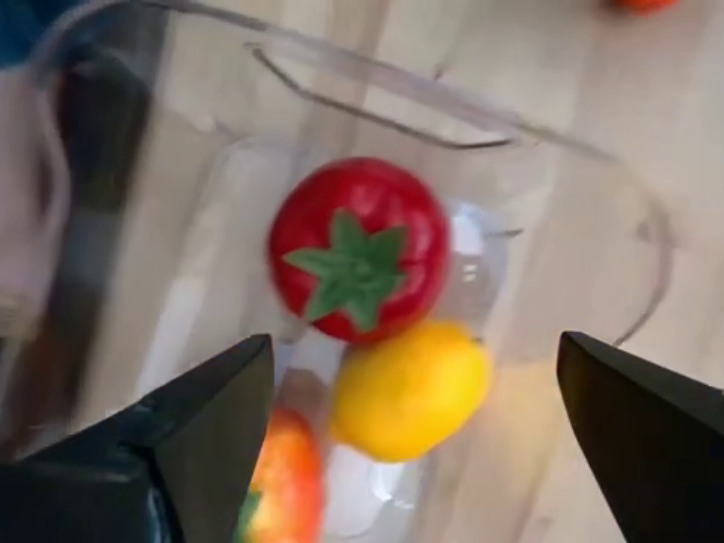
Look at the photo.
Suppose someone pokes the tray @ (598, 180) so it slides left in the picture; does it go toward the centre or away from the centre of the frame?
toward the centre
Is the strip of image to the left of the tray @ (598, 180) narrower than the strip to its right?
no
